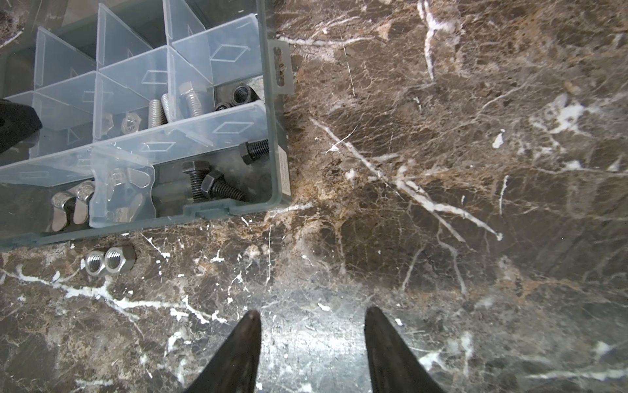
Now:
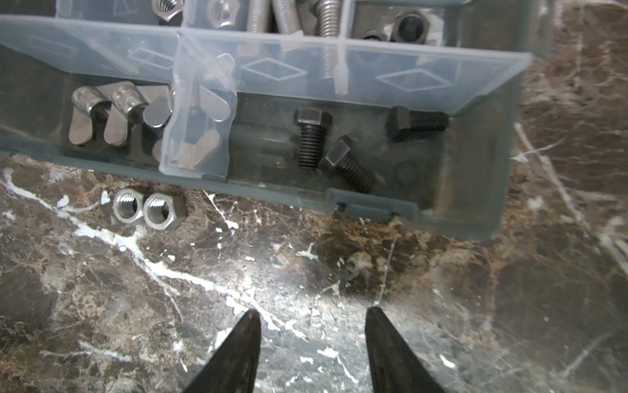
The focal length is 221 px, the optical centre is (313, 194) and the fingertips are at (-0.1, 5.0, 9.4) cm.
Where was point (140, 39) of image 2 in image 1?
[78, 154]
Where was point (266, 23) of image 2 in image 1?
[161, 120]
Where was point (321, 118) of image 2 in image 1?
[195, 165]
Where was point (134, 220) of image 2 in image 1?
[100, 272]
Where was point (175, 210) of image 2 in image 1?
[124, 255]
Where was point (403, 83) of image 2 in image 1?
[230, 130]
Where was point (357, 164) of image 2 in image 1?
[228, 186]
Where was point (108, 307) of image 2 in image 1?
[92, 345]
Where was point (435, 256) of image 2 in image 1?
[297, 231]
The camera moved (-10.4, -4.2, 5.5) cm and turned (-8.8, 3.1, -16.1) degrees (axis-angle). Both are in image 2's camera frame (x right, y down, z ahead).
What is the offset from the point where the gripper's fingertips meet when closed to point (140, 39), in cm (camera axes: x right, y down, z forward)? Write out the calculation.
In image 1: (78, 154)
Lens distortion: small
With the camera's turn undone = (78, 154) rotated by (8.8, -3.1, 16.1) degrees = (62, 39)
Shift in x = 62 − 140 = -78 px
Pixels from centre = 62 − 313 = -251 px
Depth = (focal length × move right − pixels from centre × move ahead) / shift = (221 × (-10.4) − (-251) × 5.5) / (-78) = (-2298.4 − (-1380.5)) / (-78) = -917.9 / (-78) = 11.8 cm
Right of the camera ≈ -9.3 cm
Down from the camera ≈ -7.8 cm
From the fingertips = (right, down, depth) − fingertips = (-9.3, -7.8, 11.8) − (-0.1, 5.0, 9.4) = (-9.2, -12.8, 2.4) cm
Would closing now pinch that exact spot? no
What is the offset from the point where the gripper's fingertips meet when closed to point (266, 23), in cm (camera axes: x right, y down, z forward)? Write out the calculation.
In image 1: (161, 120)
Lens distortion: small
With the camera's turn undone = (161, 120) rotated by (8.8, -3.1, 16.1) degrees = (164, 29)
Shift in x = 164 − 266 = -102 px
Pixels from centre = 164 − 313 = -149 px
Depth = (focal length × move right − pixels from centre × move ahead) / shift = (221 × (-10.4) − (-149) × 5.5) / (-102) = (-2298.4 − (-819.5)) / (-102) = -1478.9 / (-102) = 14.5 cm
Right of the camera ≈ -3.1 cm
Down from the camera ≈ -10.5 cm
From the fingertips = (right, down, depth) − fingertips = (-3.1, -10.5, 14.5) − (-0.1, 5.0, 9.4) = (-3.0, -15.5, 5.1) cm
Would closing now pinch that exact spot? no
